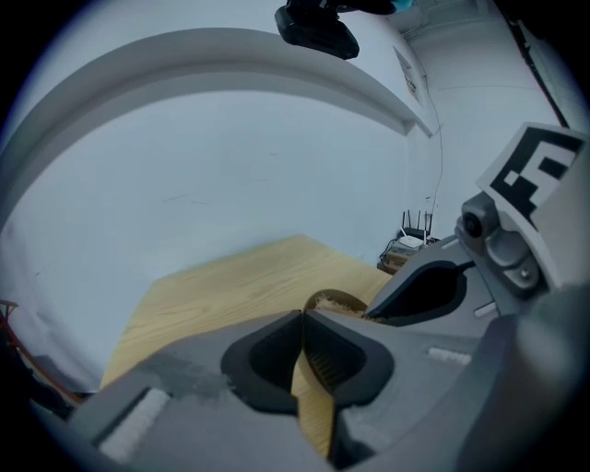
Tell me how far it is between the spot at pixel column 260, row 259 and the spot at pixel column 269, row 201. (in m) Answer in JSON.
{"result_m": 0.212}
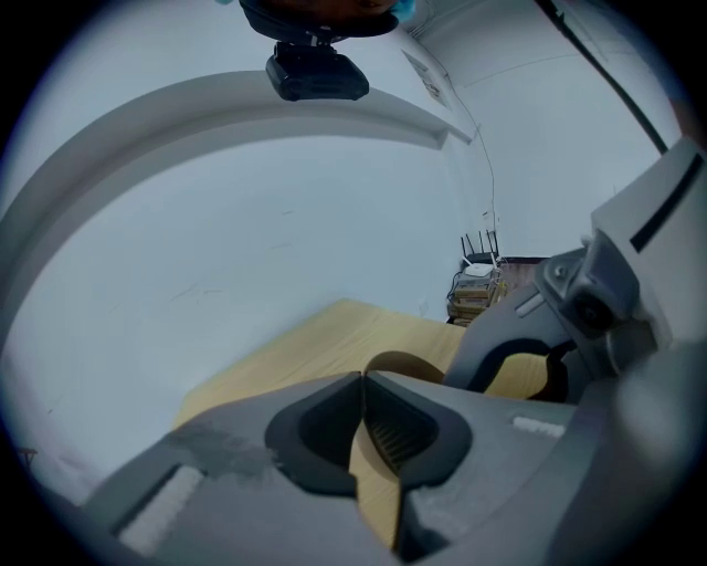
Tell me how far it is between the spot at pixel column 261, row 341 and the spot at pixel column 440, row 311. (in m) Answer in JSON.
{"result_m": 0.965}
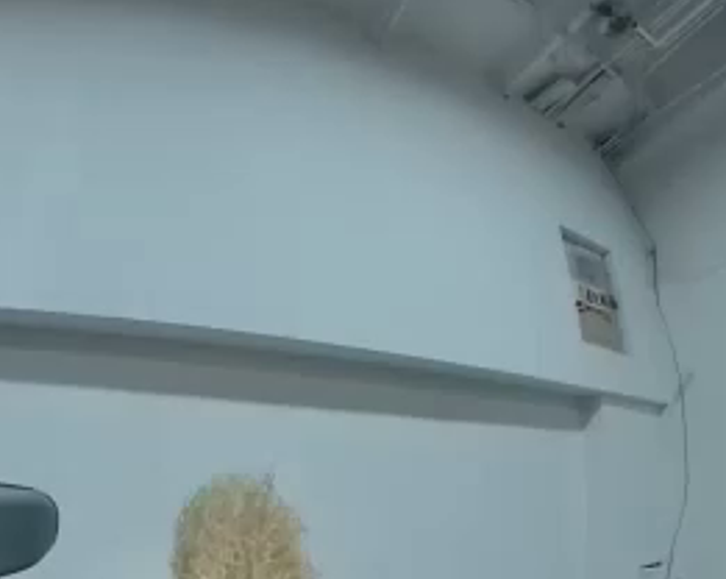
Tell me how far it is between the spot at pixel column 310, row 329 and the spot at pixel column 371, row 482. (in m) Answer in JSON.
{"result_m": 0.505}
